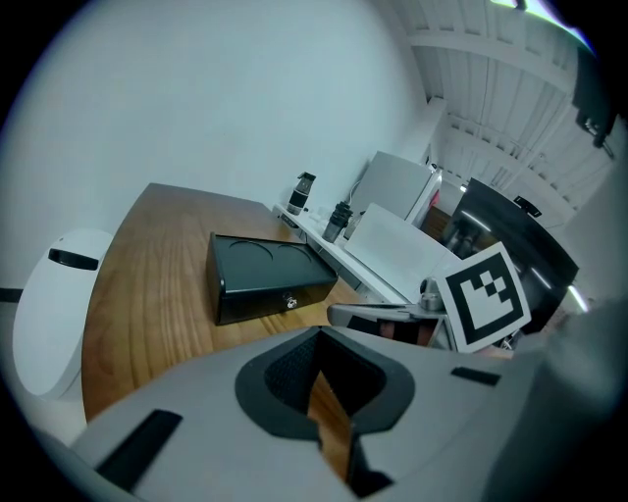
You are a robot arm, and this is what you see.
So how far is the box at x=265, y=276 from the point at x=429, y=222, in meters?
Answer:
5.255 meters or so.
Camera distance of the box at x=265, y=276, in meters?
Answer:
Roughly 0.230 meters.
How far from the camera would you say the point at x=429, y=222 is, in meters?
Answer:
The point at x=429, y=222 sits about 3.922 meters away.
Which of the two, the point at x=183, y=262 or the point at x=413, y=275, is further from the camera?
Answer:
The point at x=413, y=275 sits farther back.
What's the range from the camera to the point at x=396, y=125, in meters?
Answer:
About 1.070 meters from the camera.
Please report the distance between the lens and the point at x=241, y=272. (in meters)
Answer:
0.209 meters from the camera.
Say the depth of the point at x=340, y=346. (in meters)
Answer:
The depth is 0.078 meters.
